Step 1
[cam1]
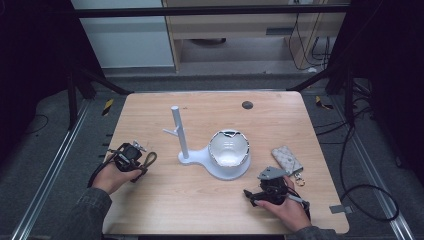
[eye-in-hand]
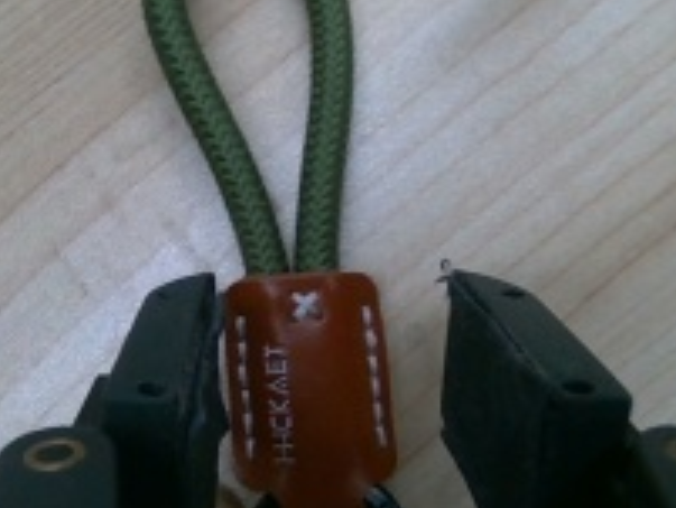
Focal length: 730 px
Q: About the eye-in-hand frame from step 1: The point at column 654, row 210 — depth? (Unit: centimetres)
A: 12.3
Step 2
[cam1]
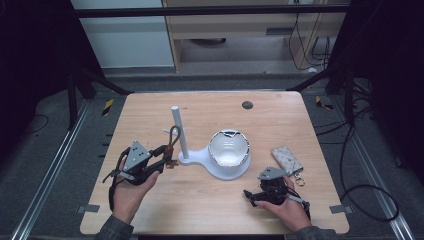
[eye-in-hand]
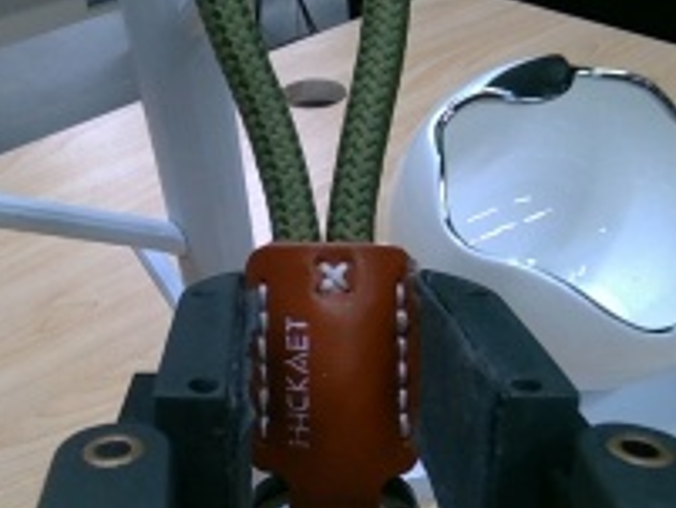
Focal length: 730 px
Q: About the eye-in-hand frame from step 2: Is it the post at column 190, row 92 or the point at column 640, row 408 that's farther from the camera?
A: point at column 640, row 408
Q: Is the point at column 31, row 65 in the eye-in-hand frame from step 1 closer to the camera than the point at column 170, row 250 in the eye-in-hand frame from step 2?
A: Yes
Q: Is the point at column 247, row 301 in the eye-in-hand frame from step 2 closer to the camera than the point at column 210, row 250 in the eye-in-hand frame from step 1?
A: Yes
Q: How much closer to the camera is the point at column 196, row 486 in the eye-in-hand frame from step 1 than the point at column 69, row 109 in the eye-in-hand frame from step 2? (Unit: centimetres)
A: 179.9
